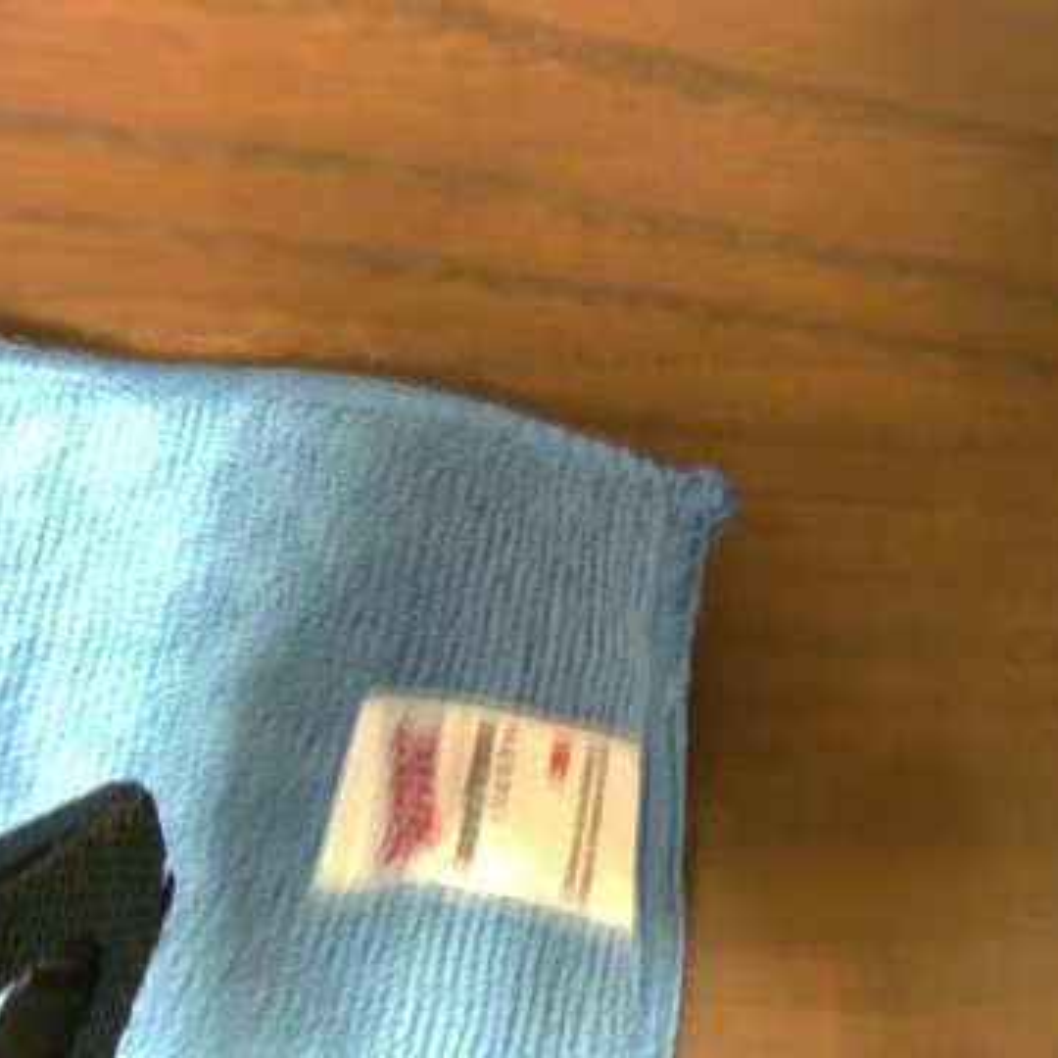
Suppose you trimmed away the right half of the picture. Would most of the cloth near (72, 571) remain?
Answer:
yes
If you stood in front of the camera looking at it, would the cloth near (72, 571) be on your right?
Answer:
yes
